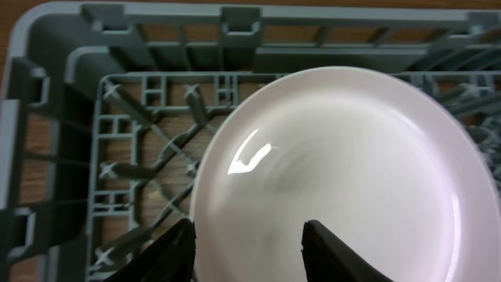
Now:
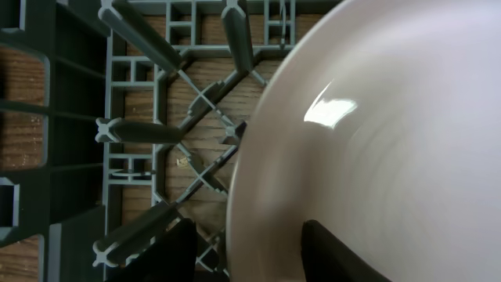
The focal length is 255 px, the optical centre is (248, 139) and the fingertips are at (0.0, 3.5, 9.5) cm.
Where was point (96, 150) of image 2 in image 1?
[82, 189]
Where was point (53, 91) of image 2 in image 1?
[58, 144]
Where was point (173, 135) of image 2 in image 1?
[147, 174]
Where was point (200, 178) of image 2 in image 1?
[169, 205]
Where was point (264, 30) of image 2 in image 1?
[215, 96]
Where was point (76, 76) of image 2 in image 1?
[72, 132]
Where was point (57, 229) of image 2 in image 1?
[55, 251]
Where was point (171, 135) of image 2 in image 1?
[146, 174]
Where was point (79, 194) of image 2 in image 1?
[70, 224]
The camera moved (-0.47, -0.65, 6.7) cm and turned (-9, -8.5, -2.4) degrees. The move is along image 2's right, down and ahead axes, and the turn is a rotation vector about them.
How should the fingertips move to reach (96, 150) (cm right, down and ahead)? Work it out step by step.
Same point in image 1: (82, 189)
Lens distortion: small
Corrected for the turn = (82, 189) rotated by (9, 8.5, 2.4) degrees = (133, 140)
Disparity in x = 133 − 96 = 37 px
Pixels from centre = 133 − 248 = -115 px
Depth = (focal length × move right − pixels from centre × move ahead) / disparity = (255 × (-0.47) − (-115) × 6.7) / 37 = (-119.85 − (-770.5)) / 37 = 650.65 / 37 = 17.6 cm
Right of the camera = (x − centre x) × depth / focal length = (96 − 248) × 17.6 / 255 = -10.5 cm
Down from the camera = (y − centre y) × depth / focal length = (150 − 139) × 17.6 / 255 = 0.8 cm
Offset = (right, down, depth) − fingertips = (-10.5, 0.8, 17.6) − (0.0, 3.5, 9.5) = (-10.5, -2.7, 8.1) cm
Between the fingers? no
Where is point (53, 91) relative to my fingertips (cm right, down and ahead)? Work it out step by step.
Same point in image 1: (58, 144)
Lens distortion: small
Corrected for the turn = (58, 144) rotated by (9, 8.5, 2.4) degrees = (110, 98)
Disparity in x = 110 − 53 = 57 px
Pixels from centre = 110 − 248 = -138 px
Depth = (focal length × move right − pixels from centre × move ahead) / disparity = (255 × (-0.47) − (-138) × 6.7) / 57 = (-119.85 − (-924.6)) / 57 = 804.75 / 57 = 14.1 cm
Right of the camera = (x − centre x) × depth / focal length = (53 − 248) × 14.1 / 255 = -10.8 cm
Down from the camera = (y − centre y) × depth / focal length = (91 − 139) × 14.1 / 255 = -2.7 cm
Offset = (right, down, depth) − fingertips = (-10.8, -2.7, 14.1) − (0.0, 3.5, 9.5) = (-10.8, -6.2, 4.6) cm
Between the fingers? no
